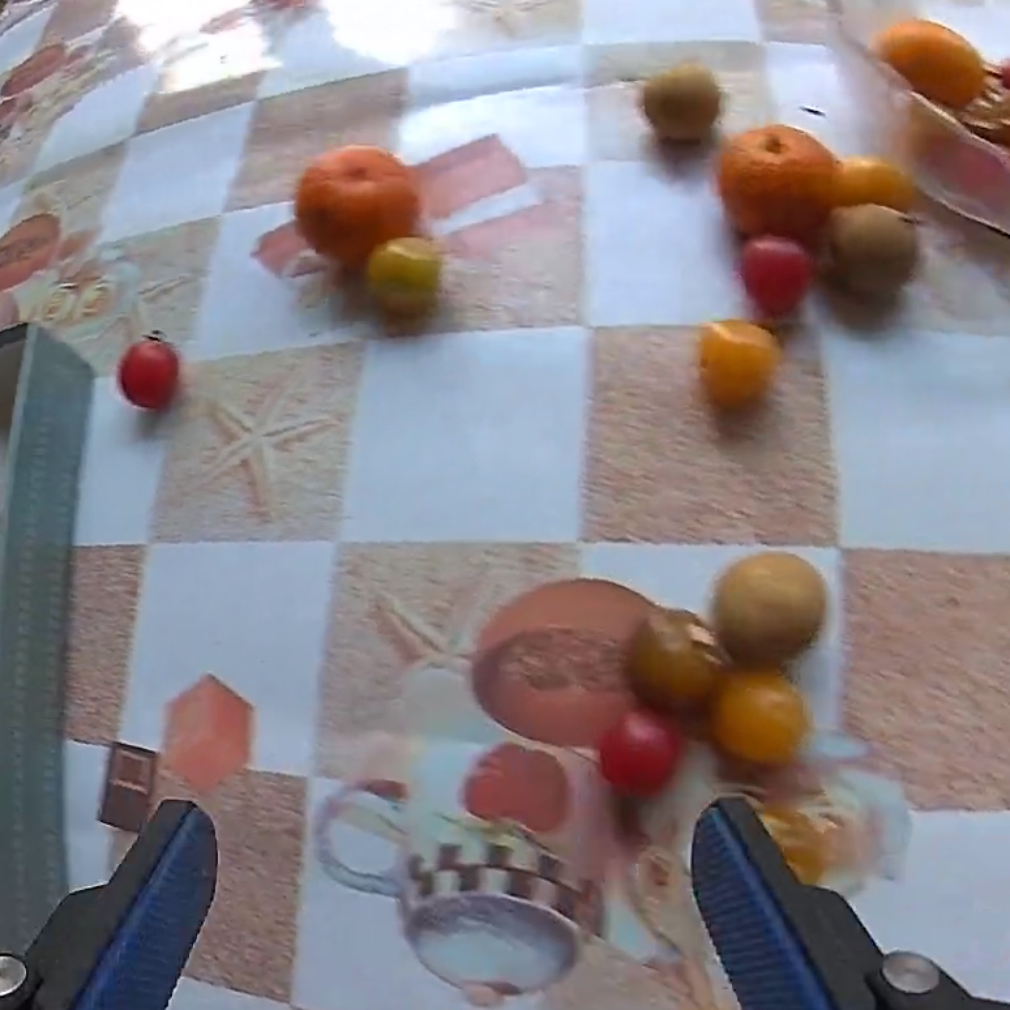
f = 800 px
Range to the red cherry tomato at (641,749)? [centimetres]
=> 17.0 centimetres.
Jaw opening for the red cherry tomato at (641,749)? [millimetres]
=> 19 millimetres.
